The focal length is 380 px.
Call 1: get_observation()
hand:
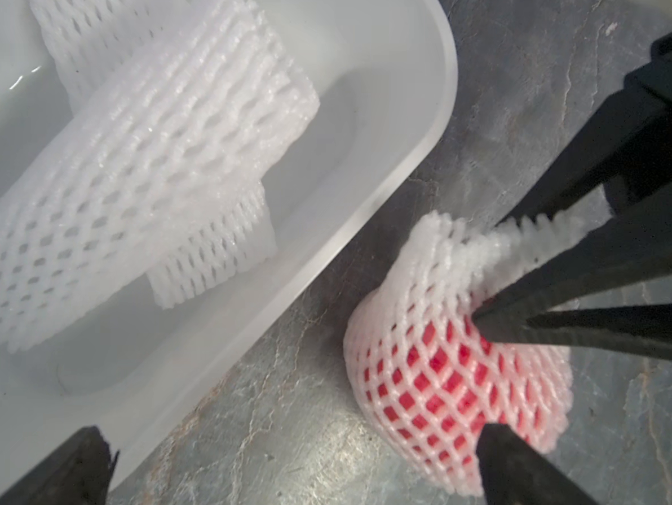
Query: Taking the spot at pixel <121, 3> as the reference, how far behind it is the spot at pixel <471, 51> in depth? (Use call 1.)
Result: approximately 11.1 cm
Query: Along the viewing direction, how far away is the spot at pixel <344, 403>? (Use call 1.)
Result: approximately 20.7 cm
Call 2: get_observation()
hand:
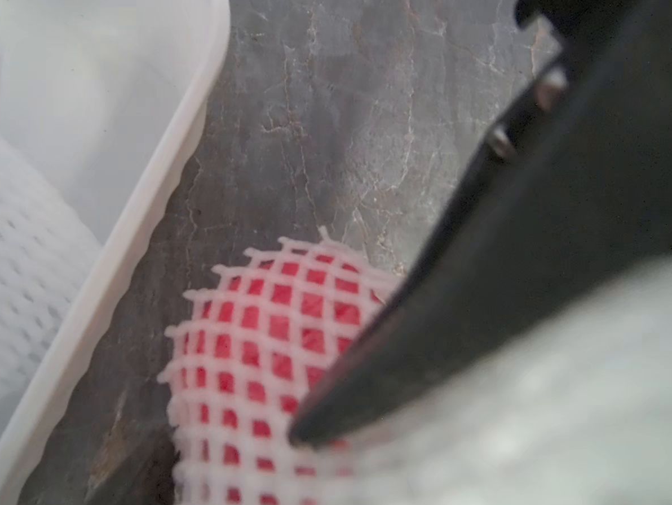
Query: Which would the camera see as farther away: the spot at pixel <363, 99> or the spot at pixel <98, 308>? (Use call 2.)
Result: the spot at pixel <363, 99>
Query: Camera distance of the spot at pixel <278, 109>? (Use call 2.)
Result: approximately 19.0 cm
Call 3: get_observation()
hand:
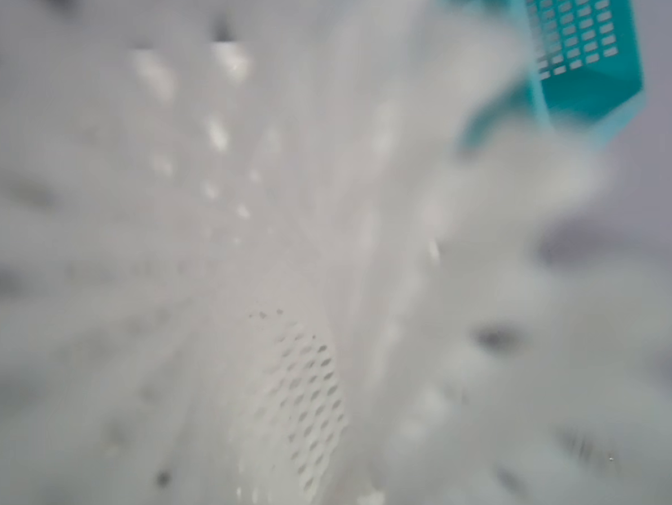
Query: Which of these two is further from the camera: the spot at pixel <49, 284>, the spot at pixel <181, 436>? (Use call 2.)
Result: the spot at pixel <49, 284>
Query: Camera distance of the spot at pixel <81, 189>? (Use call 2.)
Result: approximately 15.0 cm
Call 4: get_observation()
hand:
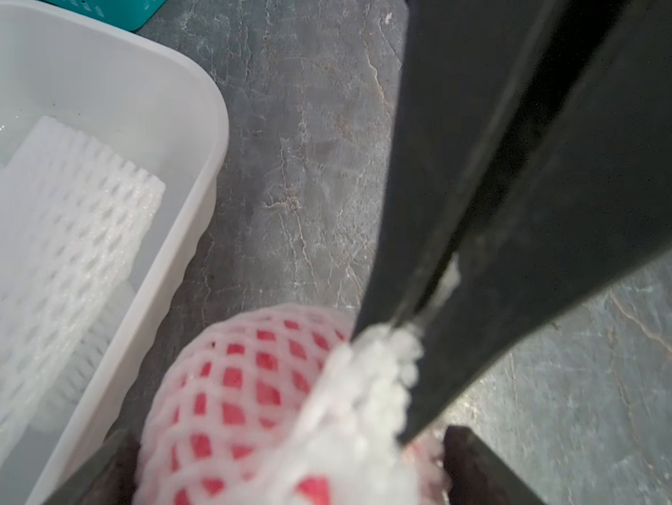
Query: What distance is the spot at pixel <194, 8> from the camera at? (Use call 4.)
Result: approximately 27.4 cm
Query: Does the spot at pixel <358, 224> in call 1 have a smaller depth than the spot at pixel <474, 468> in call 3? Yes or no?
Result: no
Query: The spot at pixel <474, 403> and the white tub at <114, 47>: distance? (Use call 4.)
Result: approximately 24.7 cm
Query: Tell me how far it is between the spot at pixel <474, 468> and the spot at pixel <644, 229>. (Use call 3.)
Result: approximately 52.5 cm
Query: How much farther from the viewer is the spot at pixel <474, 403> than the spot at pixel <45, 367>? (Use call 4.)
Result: approximately 7.9 cm
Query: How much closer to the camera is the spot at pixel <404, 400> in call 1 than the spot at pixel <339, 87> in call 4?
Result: 12.6 cm
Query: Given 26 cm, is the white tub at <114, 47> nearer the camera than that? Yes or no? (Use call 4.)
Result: yes
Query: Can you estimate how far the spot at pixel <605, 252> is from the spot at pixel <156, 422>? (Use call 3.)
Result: approximately 57.0 cm
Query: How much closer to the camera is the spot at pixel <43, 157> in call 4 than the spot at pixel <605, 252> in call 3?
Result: 38.5 cm
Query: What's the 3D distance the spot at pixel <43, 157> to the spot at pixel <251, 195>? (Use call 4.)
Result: approximately 11.1 cm
